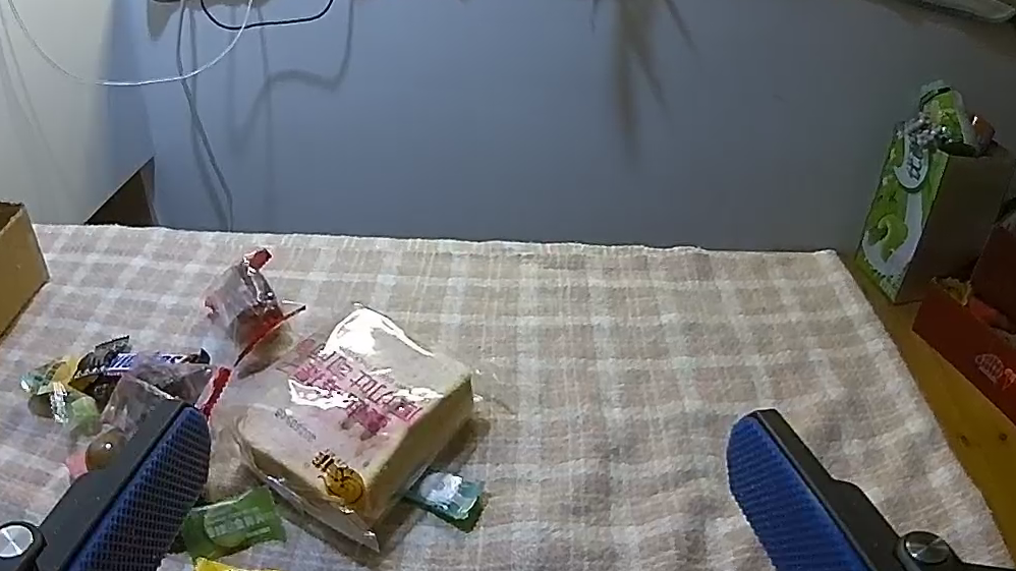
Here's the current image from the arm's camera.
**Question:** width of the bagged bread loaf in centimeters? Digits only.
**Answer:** 8.8

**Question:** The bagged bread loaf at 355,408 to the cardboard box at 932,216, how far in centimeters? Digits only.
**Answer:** 80.9

